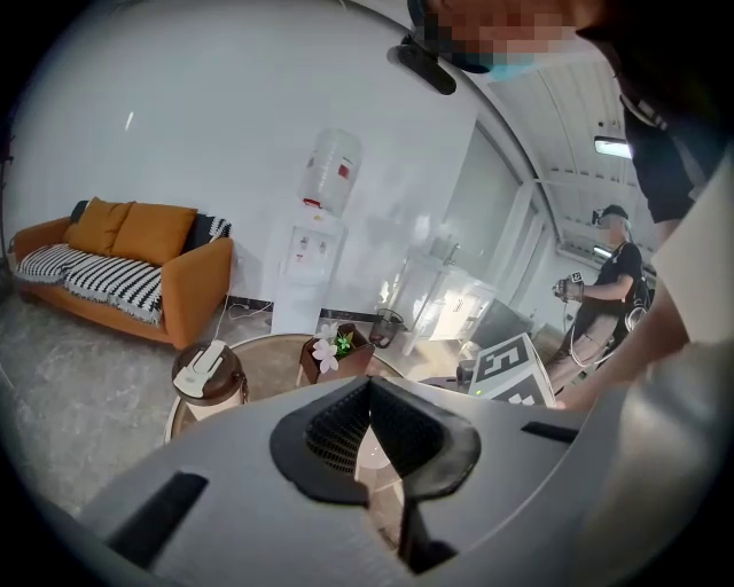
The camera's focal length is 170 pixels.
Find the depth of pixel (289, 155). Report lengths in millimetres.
904 millimetres.
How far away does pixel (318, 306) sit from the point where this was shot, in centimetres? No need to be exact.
112 centimetres.
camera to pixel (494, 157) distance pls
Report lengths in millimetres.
1628 millimetres.
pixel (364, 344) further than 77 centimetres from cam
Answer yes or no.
No.
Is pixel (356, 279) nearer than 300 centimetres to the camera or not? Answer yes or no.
Yes.
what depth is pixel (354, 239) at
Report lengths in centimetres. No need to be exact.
133 centimetres.
